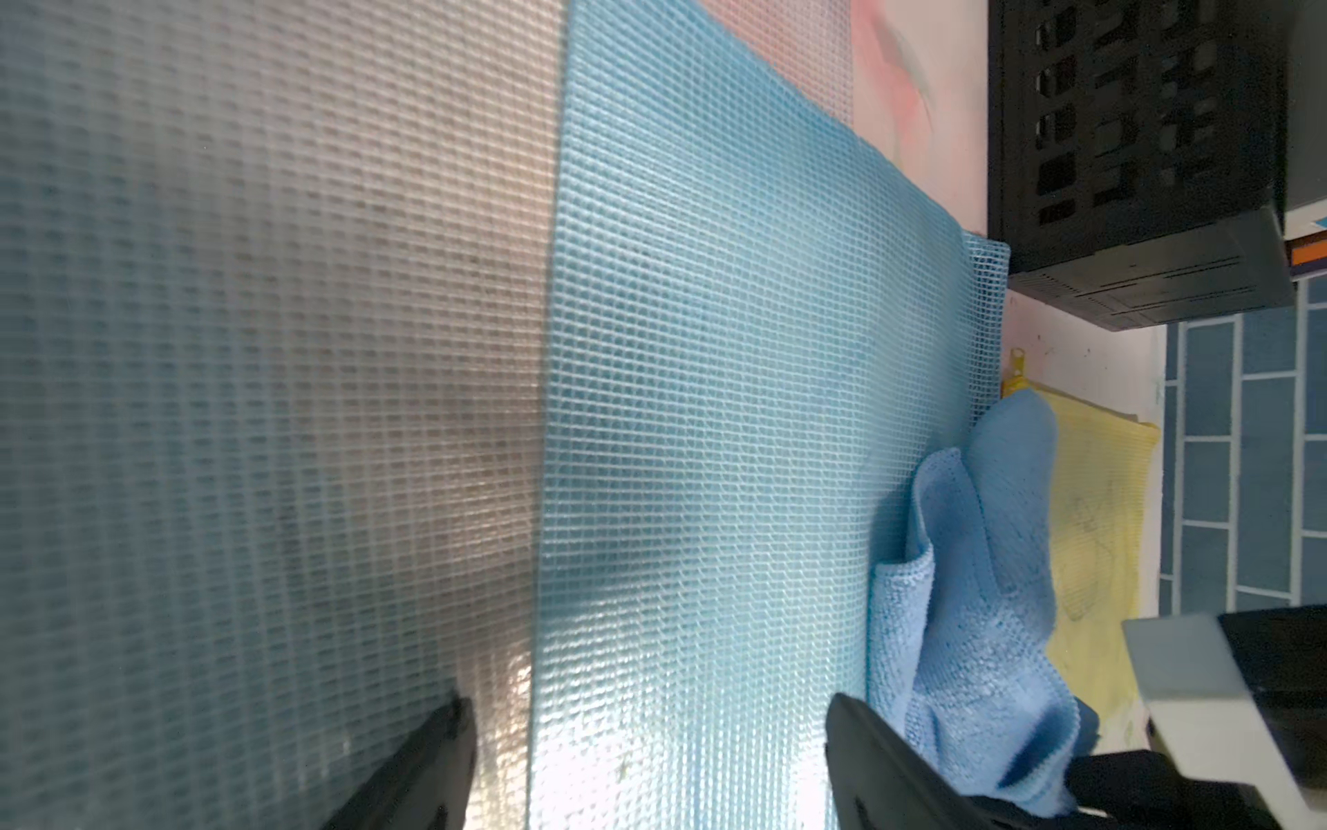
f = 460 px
open gripper how much for the blue cloth @ (965, 684)?
A. 14.7 centimetres
B. 6.8 centimetres
-> B
What's the range from the camera to the blue cloth @ (965, 684)?
A. 8.0 centimetres
B. 17.2 centimetres
-> B
